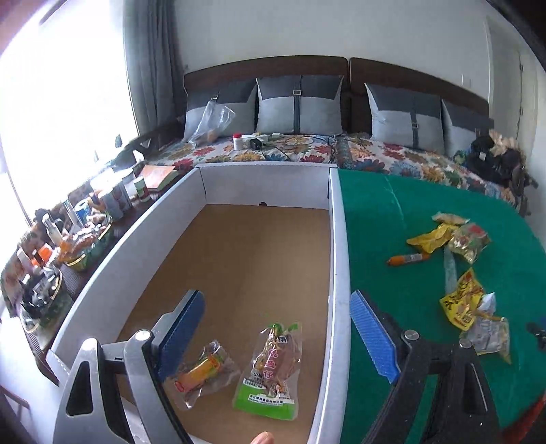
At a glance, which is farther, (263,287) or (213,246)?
(213,246)

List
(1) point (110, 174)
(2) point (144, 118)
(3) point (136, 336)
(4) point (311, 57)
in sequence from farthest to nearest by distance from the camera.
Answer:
1. (2) point (144, 118)
2. (4) point (311, 57)
3. (1) point (110, 174)
4. (3) point (136, 336)

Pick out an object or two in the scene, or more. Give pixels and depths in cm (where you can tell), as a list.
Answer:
- clear corn packet [201, 374]
- green-bottomed snack packet [273, 369]: 19.6 cm
- white cardboard box [336, 260]: 20.5 cm
- cluttered side table [77, 280]
- floral couch [307, 150]: 94.6 cm

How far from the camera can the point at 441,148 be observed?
0.999m

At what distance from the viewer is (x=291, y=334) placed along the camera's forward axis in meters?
0.238

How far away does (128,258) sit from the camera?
0.264 meters

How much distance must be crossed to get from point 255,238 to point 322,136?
39.47 inches

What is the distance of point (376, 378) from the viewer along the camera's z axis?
185mm

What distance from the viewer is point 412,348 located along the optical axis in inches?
2.30

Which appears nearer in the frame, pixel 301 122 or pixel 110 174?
pixel 110 174

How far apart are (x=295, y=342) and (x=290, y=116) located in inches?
49.52

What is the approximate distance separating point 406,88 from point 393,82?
0.324ft

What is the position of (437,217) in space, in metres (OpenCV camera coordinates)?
(0.368, -0.040, 0.371)

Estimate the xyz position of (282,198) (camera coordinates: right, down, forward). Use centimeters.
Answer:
(1.4, -7.5, 43.9)

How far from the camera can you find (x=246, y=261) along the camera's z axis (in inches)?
13.64

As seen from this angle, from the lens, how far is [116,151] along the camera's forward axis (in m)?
1.085

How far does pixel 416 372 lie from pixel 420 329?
0.816 feet

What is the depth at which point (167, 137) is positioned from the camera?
1395 mm
